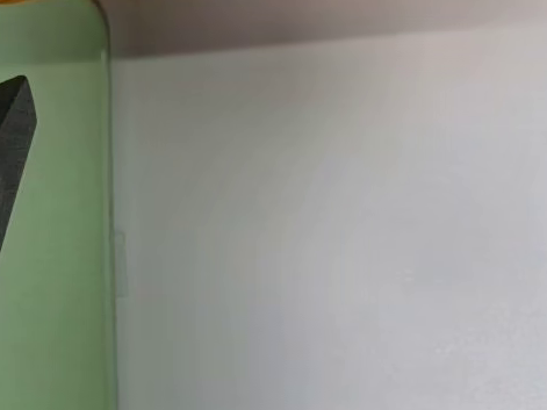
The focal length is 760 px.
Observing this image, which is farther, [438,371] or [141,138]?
[141,138]

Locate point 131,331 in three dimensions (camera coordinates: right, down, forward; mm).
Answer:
(-68, 60, 364)

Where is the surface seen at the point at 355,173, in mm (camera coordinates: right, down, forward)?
(38, -15, 355)

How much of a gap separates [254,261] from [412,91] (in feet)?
0.359

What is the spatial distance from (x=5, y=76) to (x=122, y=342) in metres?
0.146

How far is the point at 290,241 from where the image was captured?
35.7 cm

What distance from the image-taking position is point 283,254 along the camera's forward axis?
357mm

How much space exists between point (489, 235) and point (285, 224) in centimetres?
9.3

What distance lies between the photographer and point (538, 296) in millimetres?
342

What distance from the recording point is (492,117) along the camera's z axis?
34.9 centimetres

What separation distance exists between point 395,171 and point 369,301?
0.200ft

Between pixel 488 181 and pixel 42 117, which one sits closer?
pixel 488 181

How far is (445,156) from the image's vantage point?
35.1cm

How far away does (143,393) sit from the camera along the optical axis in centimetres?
36.2

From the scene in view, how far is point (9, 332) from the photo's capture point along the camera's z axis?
37.0cm

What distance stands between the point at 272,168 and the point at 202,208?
38mm

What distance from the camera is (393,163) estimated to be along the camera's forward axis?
0.353m

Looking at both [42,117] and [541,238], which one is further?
[42,117]

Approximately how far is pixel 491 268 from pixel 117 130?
0.189 m

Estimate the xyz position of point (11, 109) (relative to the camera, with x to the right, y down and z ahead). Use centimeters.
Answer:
(-3.7, -1.4, 10.6)

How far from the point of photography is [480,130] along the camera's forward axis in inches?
13.75
